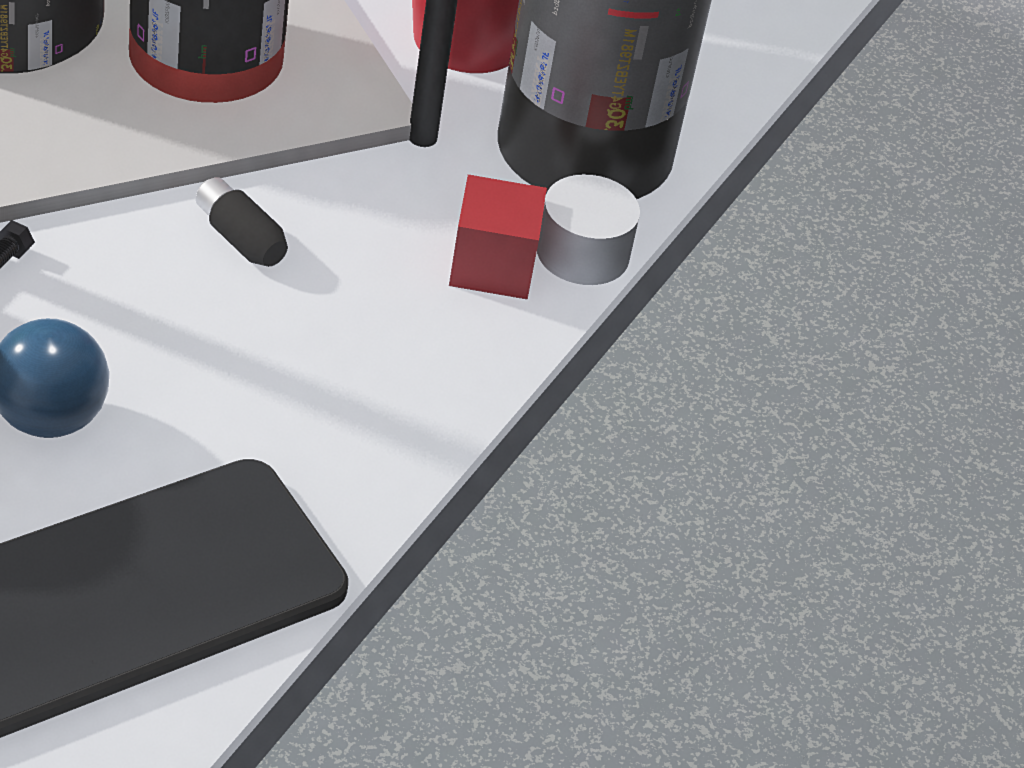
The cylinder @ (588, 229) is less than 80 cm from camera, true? No
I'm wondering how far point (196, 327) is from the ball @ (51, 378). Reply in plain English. Around 9.1 cm, point to point.
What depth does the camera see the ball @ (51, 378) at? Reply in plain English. 87.1 cm, roughly.
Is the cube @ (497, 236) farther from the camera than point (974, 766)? No
